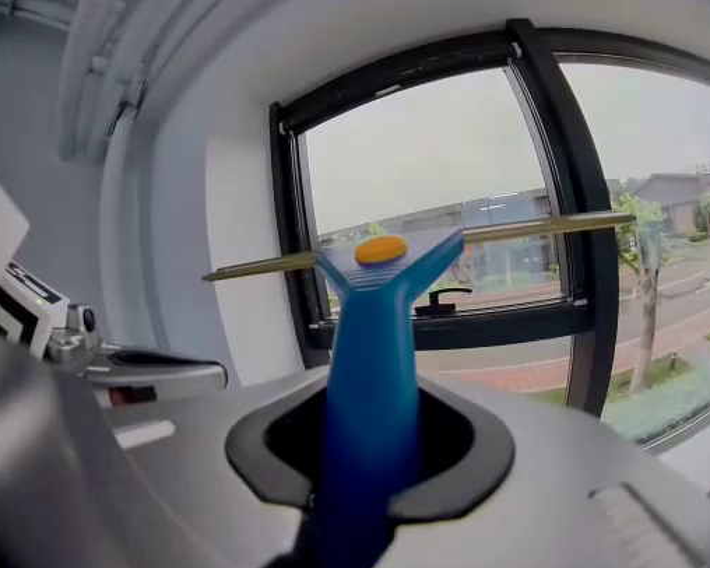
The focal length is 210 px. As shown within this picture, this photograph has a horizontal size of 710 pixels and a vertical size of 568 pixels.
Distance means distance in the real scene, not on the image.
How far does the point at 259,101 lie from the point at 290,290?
67.0 cm

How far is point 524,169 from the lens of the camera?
0.426 meters

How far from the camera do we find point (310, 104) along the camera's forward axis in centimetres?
55.4

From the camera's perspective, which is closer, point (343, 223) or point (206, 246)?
point (206, 246)

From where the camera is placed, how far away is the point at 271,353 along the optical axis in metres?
0.599

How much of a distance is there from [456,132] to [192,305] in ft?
2.912

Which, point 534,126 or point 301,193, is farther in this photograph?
point 301,193

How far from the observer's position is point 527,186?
0.433 meters

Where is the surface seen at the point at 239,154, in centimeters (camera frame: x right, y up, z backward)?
(-34.6, 36.8, -51.5)

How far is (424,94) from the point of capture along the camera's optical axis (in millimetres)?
492

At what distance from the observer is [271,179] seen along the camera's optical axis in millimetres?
627

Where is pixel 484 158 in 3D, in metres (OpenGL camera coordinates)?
(0.364, 0.353, -0.472)

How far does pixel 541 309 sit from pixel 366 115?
79.6 cm

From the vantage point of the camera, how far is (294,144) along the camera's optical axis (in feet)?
2.075

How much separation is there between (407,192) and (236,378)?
70.4 cm

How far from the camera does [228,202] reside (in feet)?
1.624

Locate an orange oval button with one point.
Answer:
[380, 246]
